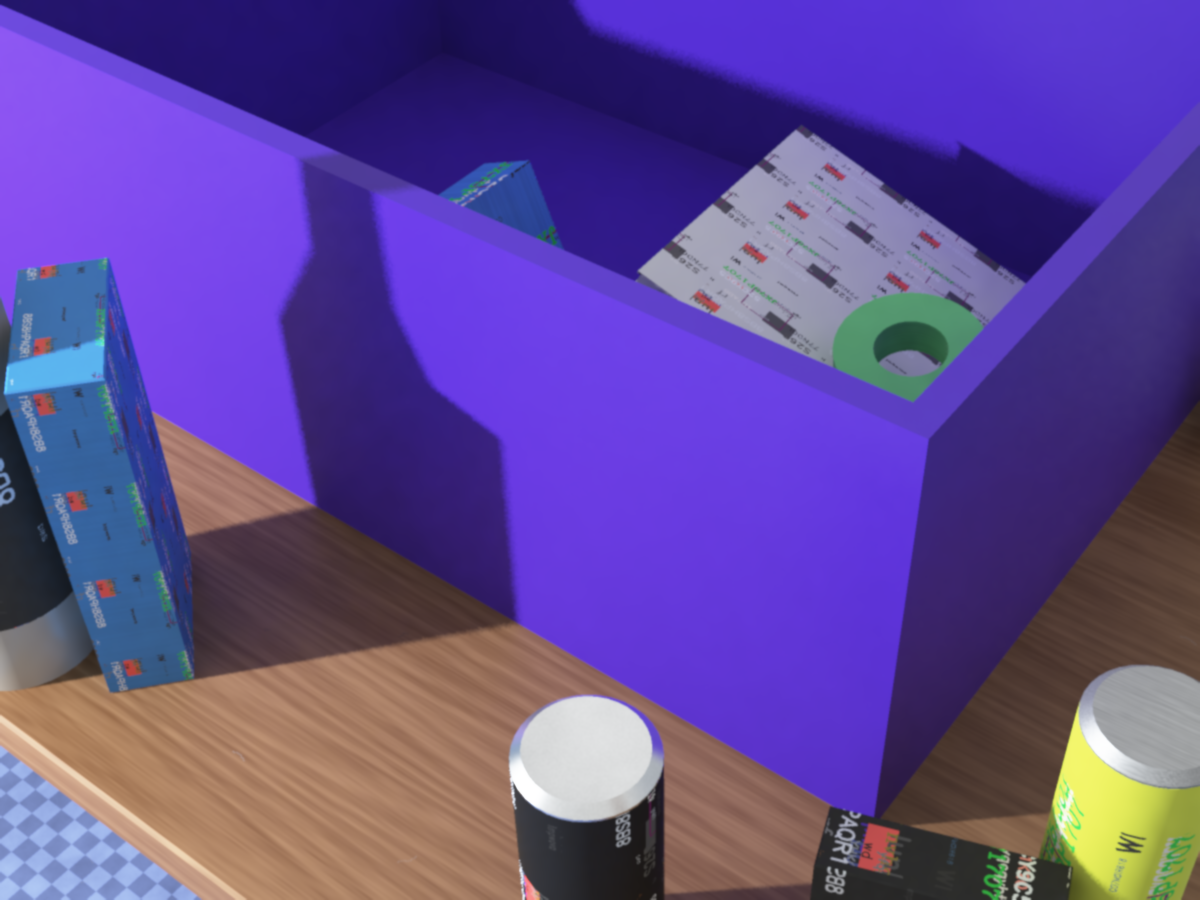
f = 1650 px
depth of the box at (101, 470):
26.4 inches
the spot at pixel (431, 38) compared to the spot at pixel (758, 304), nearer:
The spot at pixel (758, 304)
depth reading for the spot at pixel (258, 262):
29.4 inches
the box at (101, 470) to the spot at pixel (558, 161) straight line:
19.0 inches
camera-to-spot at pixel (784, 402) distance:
22.8 inches
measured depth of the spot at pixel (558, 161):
42.3 inches
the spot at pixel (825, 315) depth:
30.2 inches
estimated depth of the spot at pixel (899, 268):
32.8 inches
